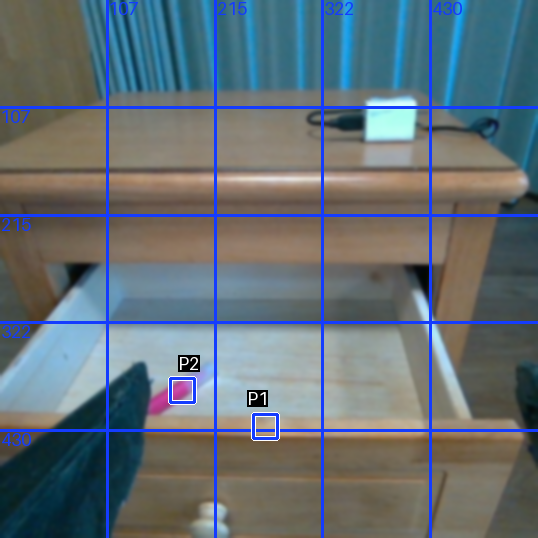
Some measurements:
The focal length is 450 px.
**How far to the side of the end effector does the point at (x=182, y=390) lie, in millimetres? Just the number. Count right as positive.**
-106

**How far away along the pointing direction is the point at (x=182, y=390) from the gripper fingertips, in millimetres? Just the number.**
224

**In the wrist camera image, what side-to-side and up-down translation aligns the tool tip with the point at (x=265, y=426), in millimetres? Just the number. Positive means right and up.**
[-22, -133]

